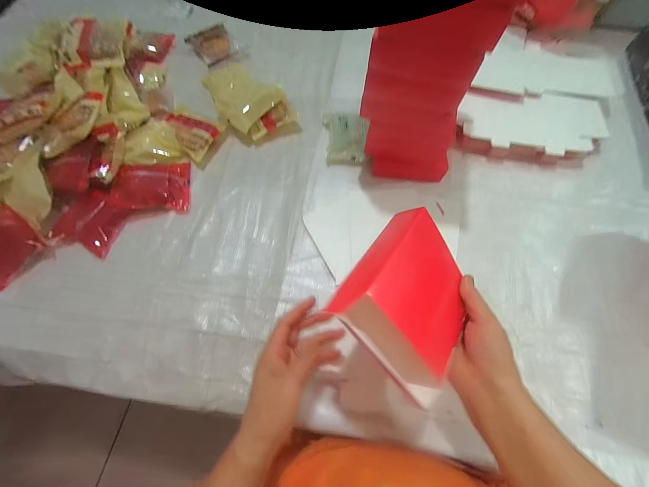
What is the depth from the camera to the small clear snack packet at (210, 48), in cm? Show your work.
Edge pixels: (186, 44), (224, 25)
Physical size parallel to the image plane ~ 9.9 cm
Apparent size = sqrt((224 - 186)**2 + (44 - 25)**2) = 42 px
Focal length ~ 280 px
Distance = focal length * physical size / apparent size = 280 * 9.9 / 42 = 66.0 cm
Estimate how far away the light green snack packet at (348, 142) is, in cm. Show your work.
Edge pixels: (345, 113), (345, 164)
Physical size parallel to the image plane ~ 10.2 cm
Apparent size = 164 - 113 = 51 px
Distance = focal length * physical size / apparent size = 280 * 10.2 / 51 = 56.0 cm
